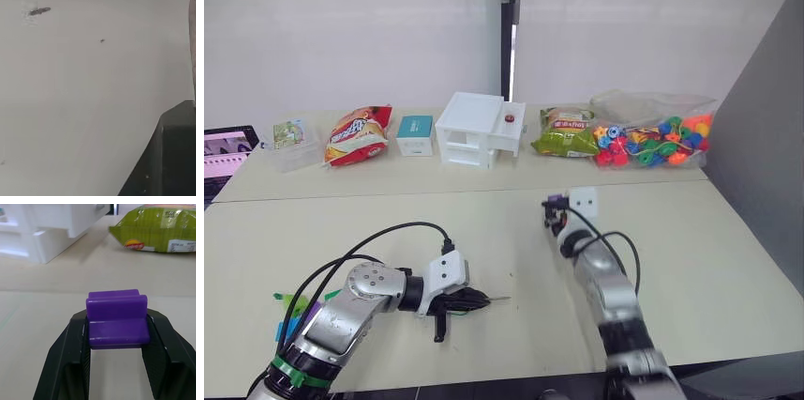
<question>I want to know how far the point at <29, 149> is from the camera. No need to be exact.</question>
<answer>approx. 12 centimetres</answer>
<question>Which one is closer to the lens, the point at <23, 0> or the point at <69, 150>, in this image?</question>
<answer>the point at <69, 150></answer>
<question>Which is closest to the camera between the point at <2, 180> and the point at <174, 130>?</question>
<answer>the point at <174, 130></answer>
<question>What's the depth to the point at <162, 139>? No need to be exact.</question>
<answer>approx. 7 centimetres</answer>
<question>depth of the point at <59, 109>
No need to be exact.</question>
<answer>approx. 12 centimetres</answer>
